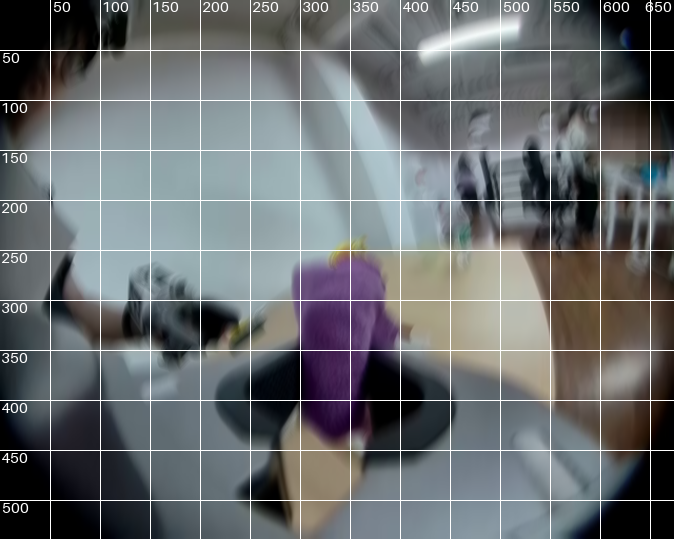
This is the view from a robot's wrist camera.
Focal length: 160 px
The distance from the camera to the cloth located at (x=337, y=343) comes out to 3.2 in.
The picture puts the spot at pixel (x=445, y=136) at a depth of 146.4 in.
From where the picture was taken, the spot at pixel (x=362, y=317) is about 3.6 in away.
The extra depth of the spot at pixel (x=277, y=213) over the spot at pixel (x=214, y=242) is 8.7 in.
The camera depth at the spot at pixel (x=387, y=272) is 25.4 in.
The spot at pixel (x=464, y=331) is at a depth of 10.7 in.
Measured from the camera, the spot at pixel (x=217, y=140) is 24.0 in away.
